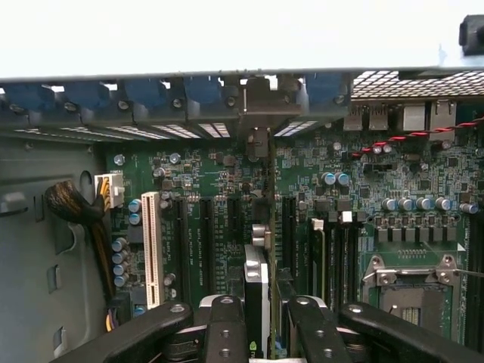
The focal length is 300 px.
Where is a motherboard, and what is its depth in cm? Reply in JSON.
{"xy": [404, 196], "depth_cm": 22.4}
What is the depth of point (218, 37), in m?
0.071
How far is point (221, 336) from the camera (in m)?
0.084
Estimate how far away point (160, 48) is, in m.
0.071
